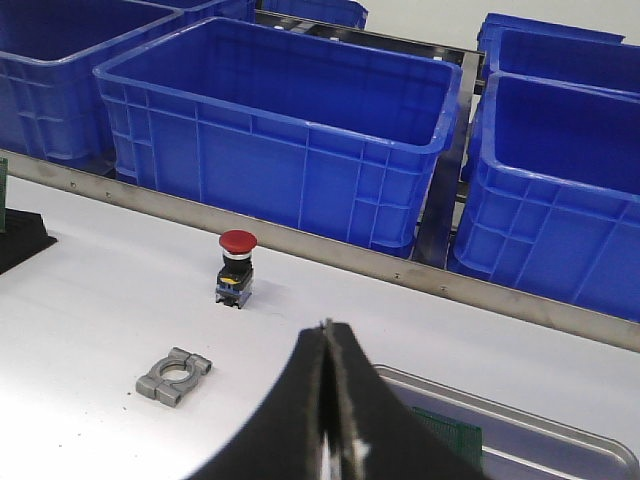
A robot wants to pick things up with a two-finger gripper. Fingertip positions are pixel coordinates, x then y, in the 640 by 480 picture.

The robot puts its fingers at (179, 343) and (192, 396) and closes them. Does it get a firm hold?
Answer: No

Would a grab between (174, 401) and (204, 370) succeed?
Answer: No

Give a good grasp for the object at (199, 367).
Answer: [[144, 365], [205, 392]]

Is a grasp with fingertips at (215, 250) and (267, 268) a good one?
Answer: Yes

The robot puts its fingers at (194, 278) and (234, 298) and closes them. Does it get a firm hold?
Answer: No

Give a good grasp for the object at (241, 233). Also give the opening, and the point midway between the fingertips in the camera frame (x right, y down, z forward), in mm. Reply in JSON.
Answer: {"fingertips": [[207, 262], [265, 265]], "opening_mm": 59, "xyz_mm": [-84, 37, 513]}

